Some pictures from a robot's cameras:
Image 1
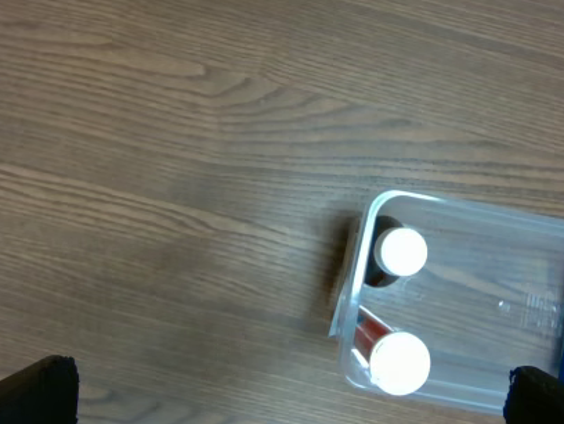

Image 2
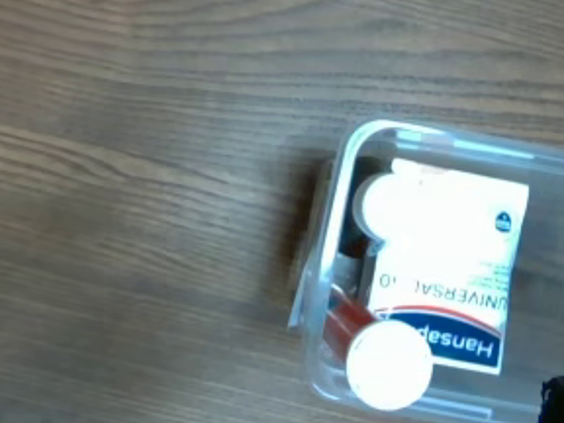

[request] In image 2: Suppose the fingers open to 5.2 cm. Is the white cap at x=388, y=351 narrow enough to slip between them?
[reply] yep
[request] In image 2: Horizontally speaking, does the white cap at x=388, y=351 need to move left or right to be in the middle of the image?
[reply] left
